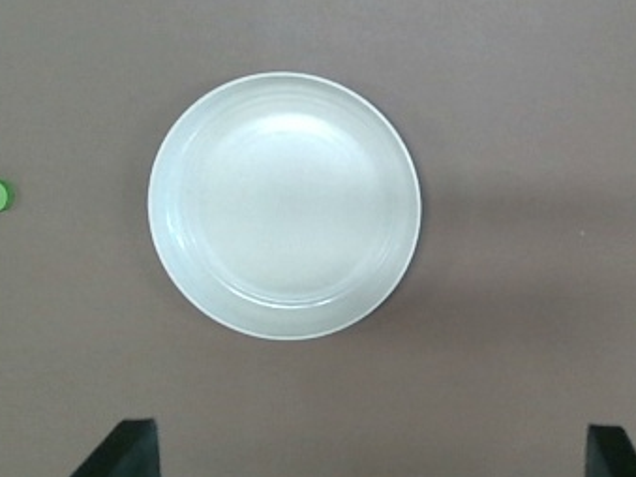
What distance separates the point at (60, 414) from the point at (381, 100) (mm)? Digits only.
359
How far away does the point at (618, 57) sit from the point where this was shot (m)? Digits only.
0.503
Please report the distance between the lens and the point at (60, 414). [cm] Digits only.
62.7
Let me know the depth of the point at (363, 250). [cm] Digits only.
55.7
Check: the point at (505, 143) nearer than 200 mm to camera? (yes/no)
No
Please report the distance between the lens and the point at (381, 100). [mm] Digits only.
535
